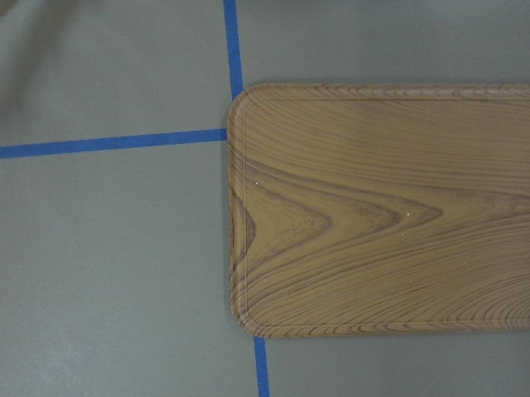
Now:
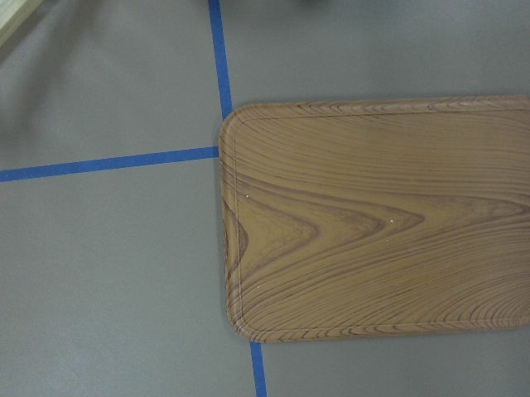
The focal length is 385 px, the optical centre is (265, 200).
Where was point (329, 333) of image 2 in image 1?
[337, 330]
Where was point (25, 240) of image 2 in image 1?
[15, 223]
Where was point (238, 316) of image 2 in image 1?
[243, 310]
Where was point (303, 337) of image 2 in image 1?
[310, 333]
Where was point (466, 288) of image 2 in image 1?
[482, 286]
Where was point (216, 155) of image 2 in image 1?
[224, 138]
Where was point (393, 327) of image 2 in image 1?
[404, 325]
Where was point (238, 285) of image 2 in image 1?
[244, 278]
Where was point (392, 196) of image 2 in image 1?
[411, 188]
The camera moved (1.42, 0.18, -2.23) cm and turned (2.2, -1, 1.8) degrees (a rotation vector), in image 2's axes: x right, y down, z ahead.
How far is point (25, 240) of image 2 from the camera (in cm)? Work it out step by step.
Same point in image 1: (15, 223)
Lens distortion: small
Corrected for the turn = (15, 223) rotated by (-2.2, 1, -1.8) degrees = (25, 245)
Parallax in y = 245 − 240 = 5 px, too small to triangulate
Depth ≈ 34.7 cm
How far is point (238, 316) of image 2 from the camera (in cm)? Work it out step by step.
Same point in image 1: (243, 310)
Lens distortion: small
Corrected for the turn = (243, 310) rotated by (-2.2, 1, -1.8) degrees = (253, 327)
Parallax in x = 253 − 238 = 15 px
Pixels from centre = 253 − 265 = -12 px
Depth = (focal length × move right − pixels from centre × move ahead) ÷ parallax = (385 × 1.42 − (-12) × (-2.23)) ÷ 15 = (546.7 − 26.76) ÷ 15 = 519.94 ÷ 15 = 34.7 cm
